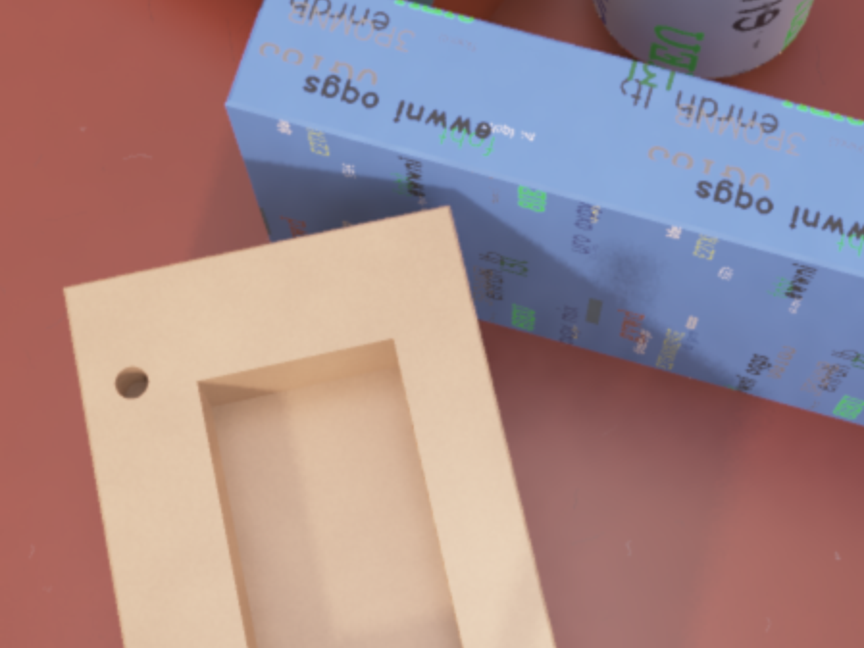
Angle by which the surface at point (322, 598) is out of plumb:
90°
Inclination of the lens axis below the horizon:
72°
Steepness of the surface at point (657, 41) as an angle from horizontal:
90°
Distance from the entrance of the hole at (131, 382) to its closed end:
0.01 m
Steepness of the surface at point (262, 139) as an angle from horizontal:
90°
